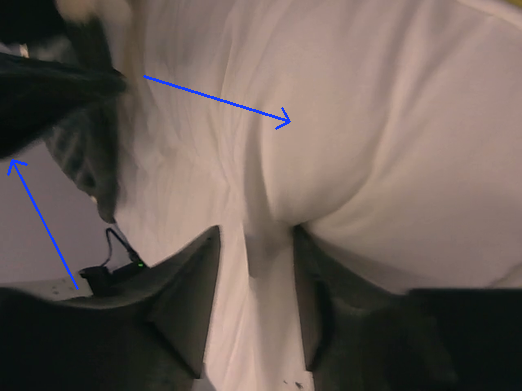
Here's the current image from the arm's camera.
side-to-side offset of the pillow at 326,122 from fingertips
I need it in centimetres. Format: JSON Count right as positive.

{"right_cm": 2.8}

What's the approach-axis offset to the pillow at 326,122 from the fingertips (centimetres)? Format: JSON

{"estimate_cm": 2.1}

